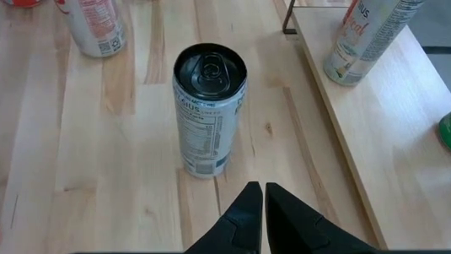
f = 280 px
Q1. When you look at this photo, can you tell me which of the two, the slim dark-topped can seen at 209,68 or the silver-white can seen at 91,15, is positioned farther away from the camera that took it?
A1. The farther one is the silver-white can.

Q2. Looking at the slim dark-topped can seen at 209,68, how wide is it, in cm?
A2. About 5.0 cm.

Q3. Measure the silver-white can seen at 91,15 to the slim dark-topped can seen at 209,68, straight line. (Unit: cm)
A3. approx 22.2 cm

